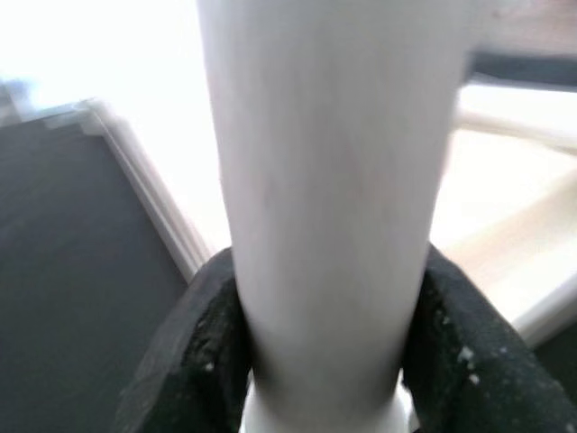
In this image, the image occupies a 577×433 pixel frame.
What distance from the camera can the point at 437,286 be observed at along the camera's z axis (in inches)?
2.53

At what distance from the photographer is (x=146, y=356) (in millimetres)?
61

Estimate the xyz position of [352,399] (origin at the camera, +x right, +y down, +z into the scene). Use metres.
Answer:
(0.012, 0.035, 0.068)

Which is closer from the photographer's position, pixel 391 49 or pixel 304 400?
pixel 391 49

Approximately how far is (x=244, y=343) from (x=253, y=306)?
11mm

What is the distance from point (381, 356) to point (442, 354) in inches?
0.40

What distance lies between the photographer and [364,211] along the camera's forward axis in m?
0.052

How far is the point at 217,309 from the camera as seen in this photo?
0.063 metres

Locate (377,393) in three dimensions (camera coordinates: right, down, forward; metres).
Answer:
(0.017, 0.035, 0.070)

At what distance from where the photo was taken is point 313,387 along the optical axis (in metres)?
0.066

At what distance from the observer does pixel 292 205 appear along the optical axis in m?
0.052

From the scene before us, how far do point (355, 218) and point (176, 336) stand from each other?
35 mm

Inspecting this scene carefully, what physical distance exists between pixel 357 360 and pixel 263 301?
0.064 ft

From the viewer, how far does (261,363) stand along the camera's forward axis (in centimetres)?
7.0

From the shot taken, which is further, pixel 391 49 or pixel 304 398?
pixel 304 398

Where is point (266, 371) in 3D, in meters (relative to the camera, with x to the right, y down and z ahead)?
(-0.004, 0.030, 0.070)

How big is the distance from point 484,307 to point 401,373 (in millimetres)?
24

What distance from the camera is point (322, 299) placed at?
0.056 metres

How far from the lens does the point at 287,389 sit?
0.068 metres

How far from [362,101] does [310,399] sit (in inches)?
2.10
